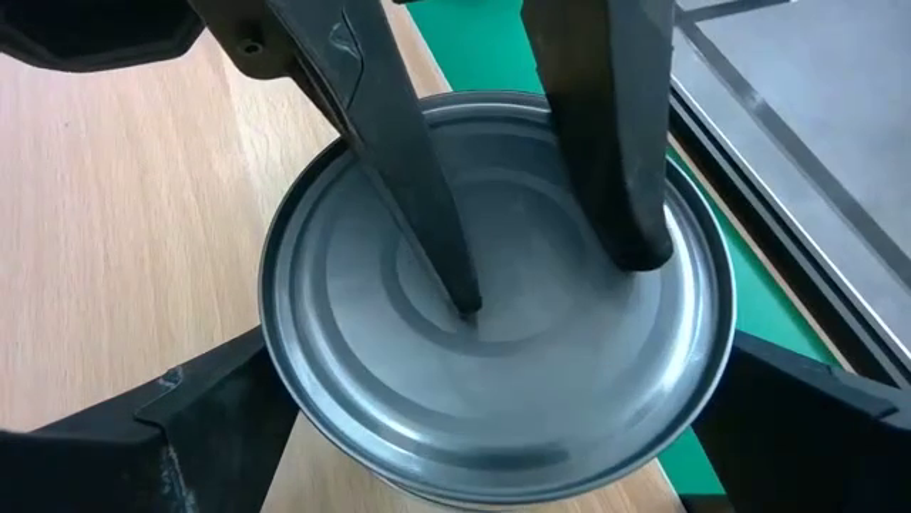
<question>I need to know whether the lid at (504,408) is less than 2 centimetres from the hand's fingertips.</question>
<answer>No</answer>
